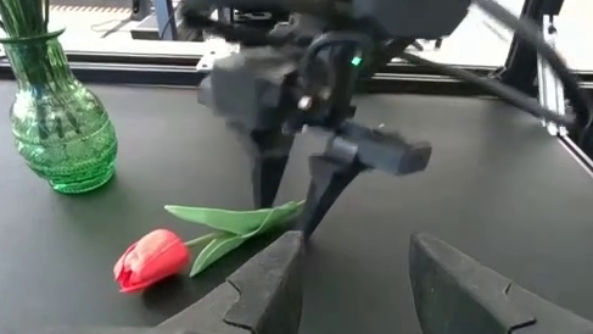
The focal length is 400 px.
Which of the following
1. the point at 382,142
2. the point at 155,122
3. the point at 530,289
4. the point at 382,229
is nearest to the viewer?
the point at 382,142

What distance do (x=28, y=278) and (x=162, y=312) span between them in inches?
4.02

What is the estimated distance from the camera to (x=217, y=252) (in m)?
0.288

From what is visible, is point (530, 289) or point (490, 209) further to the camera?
point (490, 209)

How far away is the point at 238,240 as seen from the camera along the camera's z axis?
296 millimetres

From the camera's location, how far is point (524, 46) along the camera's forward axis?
1.606ft

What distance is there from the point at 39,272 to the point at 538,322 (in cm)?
31.6

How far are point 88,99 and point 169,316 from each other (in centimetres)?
19.7

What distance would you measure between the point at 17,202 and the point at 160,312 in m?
0.184

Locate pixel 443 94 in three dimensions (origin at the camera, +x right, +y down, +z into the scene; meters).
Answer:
(0.202, -0.099, 0.529)

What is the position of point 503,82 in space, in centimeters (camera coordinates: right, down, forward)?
(28.3, -11.6, 52.3)

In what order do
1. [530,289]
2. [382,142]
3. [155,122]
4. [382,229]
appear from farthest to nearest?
[155,122] > [382,229] > [530,289] > [382,142]

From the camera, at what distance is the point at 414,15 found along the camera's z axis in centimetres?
18.9

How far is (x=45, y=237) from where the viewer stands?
31.2cm

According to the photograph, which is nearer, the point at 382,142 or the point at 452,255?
the point at 452,255

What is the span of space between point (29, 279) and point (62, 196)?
0.092 m

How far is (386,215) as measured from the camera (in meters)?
0.329

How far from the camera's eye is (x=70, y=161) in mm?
334

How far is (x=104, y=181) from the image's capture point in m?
0.363

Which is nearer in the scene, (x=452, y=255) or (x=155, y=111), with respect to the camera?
(x=452, y=255)

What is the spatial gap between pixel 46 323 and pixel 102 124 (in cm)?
16.5

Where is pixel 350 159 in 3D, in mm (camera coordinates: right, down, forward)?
(33, -5, 242)

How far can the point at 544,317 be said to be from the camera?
0.191ft
